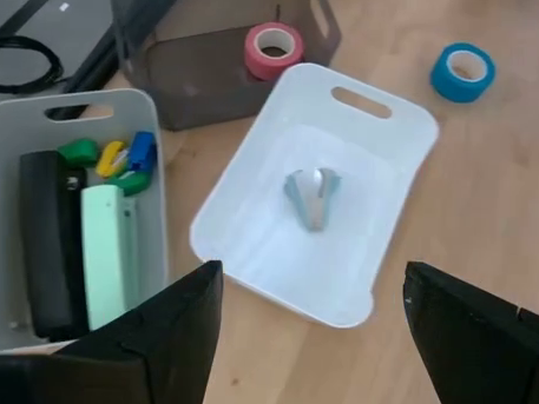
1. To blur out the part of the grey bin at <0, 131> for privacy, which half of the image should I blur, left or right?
left
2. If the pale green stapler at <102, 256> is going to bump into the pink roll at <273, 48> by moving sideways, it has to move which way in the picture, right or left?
right
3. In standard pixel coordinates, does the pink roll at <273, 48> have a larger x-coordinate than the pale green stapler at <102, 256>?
yes
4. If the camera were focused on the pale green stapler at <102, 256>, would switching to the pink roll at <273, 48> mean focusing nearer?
no
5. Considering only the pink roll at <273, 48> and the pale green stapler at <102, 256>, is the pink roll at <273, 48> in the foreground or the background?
the background
